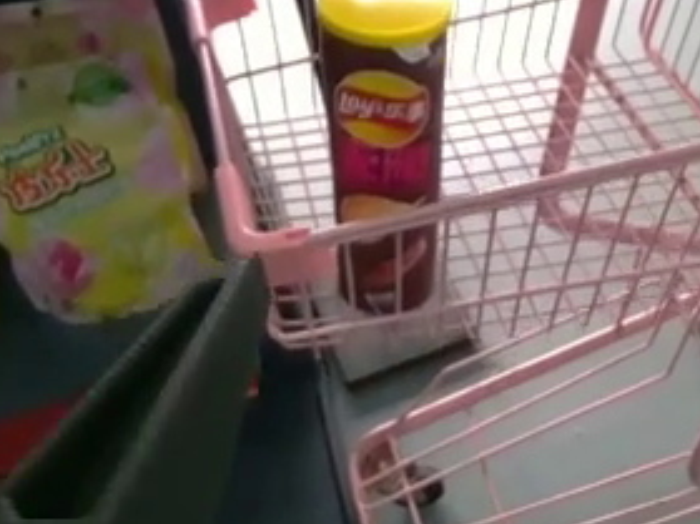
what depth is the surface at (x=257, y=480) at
104 centimetres.
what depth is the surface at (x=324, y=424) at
108 centimetres.
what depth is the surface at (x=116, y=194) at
67 centimetres.
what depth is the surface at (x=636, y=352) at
121 centimetres.
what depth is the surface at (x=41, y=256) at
69 centimetres.
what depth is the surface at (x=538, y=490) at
111 centimetres.
